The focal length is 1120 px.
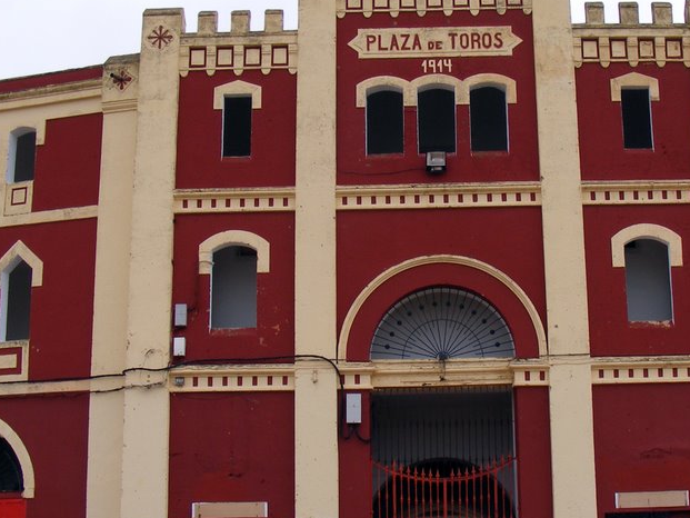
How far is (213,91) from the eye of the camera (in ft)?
73.5

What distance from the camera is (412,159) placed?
21560 millimetres

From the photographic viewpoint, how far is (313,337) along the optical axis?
20701 mm

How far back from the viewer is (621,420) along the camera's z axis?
20.2m

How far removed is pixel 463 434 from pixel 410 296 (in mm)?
3695

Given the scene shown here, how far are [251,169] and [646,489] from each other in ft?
31.4

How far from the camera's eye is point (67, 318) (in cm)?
2244

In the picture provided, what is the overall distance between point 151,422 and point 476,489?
6.37 meters

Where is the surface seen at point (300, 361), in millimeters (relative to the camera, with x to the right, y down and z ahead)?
(-808, 1885, 20619)

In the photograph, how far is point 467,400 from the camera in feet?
76.2

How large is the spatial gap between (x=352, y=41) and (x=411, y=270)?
15.7 ft

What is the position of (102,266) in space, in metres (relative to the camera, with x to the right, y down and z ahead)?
(-4.72, 0.14, 22.36)

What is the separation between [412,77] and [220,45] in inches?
153

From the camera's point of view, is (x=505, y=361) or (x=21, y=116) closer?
(x=505, y=361)

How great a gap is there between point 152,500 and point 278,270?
4.75 metres

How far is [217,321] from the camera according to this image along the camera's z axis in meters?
22.4

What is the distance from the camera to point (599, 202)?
21.1 metres

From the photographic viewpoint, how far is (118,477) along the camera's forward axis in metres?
21.3

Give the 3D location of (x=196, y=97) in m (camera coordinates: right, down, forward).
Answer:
(-2.92, -3.18, 22.42)

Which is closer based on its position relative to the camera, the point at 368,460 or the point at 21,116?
the point at 368,460
